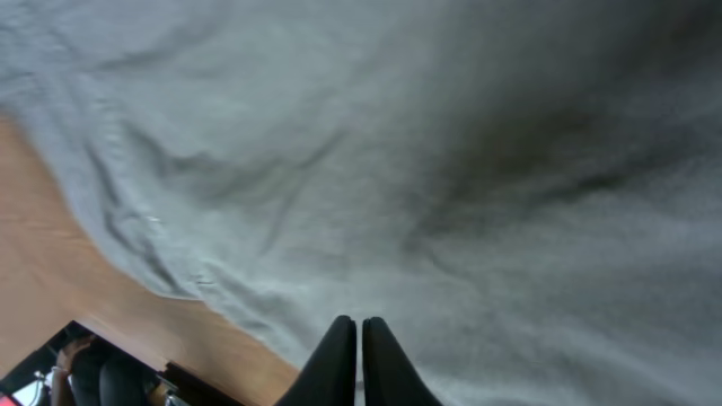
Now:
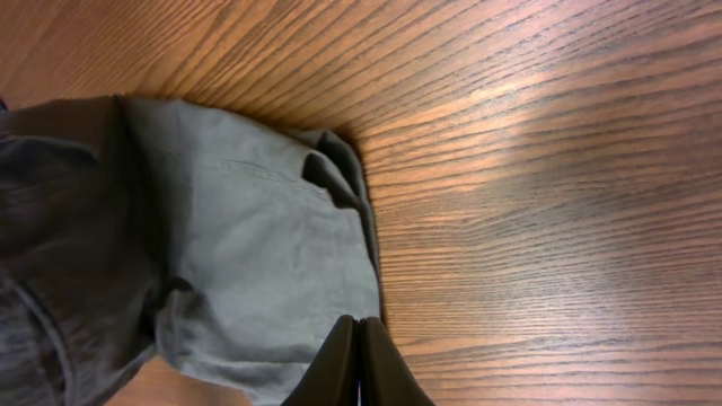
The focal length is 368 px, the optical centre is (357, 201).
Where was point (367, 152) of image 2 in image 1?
out of view
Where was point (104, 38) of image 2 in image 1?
out of view
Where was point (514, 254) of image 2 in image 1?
out of view
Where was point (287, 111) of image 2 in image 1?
out of view
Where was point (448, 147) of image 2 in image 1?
out of view
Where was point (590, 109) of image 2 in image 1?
out of view
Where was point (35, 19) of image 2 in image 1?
out of view
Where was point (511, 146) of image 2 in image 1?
out of view
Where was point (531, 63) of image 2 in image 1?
out of view
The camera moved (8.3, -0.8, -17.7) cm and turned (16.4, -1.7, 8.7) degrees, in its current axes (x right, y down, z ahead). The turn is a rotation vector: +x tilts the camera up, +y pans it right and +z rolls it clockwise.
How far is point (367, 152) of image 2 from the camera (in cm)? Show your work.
Match in image 1: out of view, so can't triangulate
Depth ≈ 25.0 cm
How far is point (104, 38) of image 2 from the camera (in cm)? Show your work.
Match in image 1: out of view, so can't triangulate
Depth ≈ 33.7 cm
